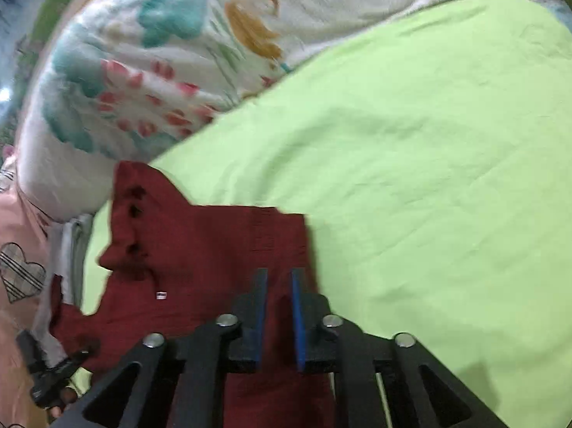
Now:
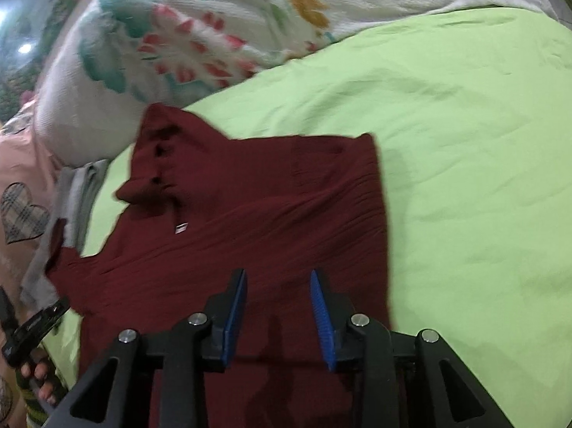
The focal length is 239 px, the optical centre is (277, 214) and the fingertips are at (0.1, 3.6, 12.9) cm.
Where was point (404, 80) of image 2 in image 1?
[364, 118]
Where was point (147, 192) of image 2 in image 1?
[125, 260]
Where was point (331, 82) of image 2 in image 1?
[283, 133]
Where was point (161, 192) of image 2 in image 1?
[138, 260]
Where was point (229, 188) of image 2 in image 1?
[196, 258]
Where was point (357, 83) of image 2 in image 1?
[311, 131]
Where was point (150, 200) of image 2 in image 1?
[130, 266]
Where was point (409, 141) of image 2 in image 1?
[369, 199]
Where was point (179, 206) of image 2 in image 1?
[155, 274]
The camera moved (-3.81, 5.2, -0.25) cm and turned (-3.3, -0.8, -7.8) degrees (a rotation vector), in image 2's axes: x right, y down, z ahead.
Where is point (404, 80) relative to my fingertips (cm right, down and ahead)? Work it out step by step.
Match in image 1: (364, 118)
Lens distortion: too large to triangulate
Estimated depth ≈ 19.7 cm
Right of the camera ≈ 13.5 cm
Down from the camera ≈ -14.2 cm
From the fingertips = (right, down, depth) - fingertips = (13.5, -14.2, 19.7) - (0.1, 3.6, 12.9) = (13.4, -17.8, 6.8) cm
Between the fingers? no
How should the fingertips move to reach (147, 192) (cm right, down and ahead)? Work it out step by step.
Match in image 1: (125, 260)
Lens distortion: too large to triangulate
Estimated depth ≈ 29.1 cm
Right of the camera ≈ -17.8 cm
Down from the camera ≈ -3.0 cm
From the fingertips = (right, down, depth) - fingertips = (-17.8, -3.0, 29.1) - (0.1, 3.6, 12.9) = (-17.9, -6.6, 16.2) cm
Between the fingers? no
